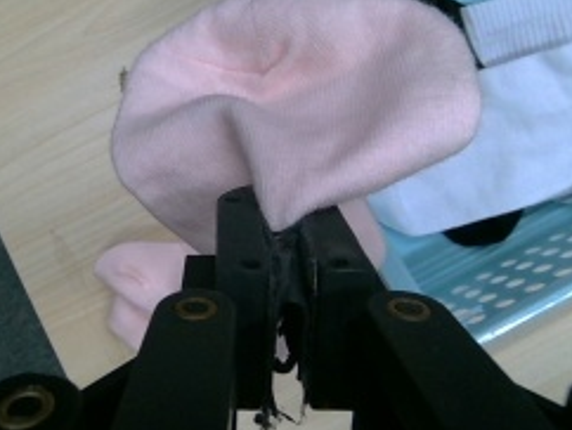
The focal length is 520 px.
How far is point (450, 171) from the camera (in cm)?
28.4
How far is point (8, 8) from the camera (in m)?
0.327
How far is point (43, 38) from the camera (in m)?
0.324
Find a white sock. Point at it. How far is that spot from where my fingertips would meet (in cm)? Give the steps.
Where the fingertips would meet: at (270, 237), depth ≈ 11.4 cm
White sock: at (570, 138), depth ≈ 27.7 cm
Forward = object depth − fingertip depth = 27.7 − 11.4 = 16.3 cm
Right of the fingertips ≈ 17.7 cm
Down from the fingertips ≈ -4.3 cm
Total distance = √(forward² + right² + down²) = √(16.3² + 17.7² + (-4.3)²) = 24.4 cm
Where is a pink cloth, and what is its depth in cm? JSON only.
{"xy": [306, 95], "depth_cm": 11.4}
